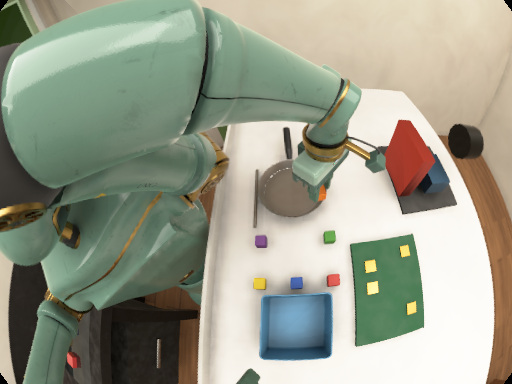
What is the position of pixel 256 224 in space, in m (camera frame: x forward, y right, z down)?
(0.467, 0.001, 0.081)

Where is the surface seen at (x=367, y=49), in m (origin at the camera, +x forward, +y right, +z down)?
(0.888, 0.778, -0.994)

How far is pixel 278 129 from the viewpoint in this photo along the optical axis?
645 millimetres

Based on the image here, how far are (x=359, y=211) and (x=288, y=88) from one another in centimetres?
42.7

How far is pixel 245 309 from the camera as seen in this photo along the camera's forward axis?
1.207 ft

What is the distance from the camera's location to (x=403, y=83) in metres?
1.031

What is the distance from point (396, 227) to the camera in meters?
0.383

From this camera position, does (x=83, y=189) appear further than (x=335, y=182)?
No

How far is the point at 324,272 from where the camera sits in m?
0.377

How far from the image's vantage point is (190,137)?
0.835 ft

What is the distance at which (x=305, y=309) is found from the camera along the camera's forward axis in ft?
1.118

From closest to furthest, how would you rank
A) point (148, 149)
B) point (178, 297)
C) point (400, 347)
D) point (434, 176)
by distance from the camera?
point (148, 149) < point (400, 347) < point (434, 176) < point (178, 297)

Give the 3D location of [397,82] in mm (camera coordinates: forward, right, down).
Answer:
(1041, 1144, -886)

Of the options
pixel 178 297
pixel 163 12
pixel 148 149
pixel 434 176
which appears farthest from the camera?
pixel 178 297

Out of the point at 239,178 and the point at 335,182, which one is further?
the point at 239,178

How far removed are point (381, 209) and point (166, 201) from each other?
0.492 metres

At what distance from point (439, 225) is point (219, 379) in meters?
0.690

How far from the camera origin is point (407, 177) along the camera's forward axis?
0.361 meters

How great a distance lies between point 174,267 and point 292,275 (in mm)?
287

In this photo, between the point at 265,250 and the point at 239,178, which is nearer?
the point at 265,250

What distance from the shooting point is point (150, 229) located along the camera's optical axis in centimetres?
28.4

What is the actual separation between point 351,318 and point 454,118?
2.372 m

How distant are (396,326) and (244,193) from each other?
52.4 centimetres
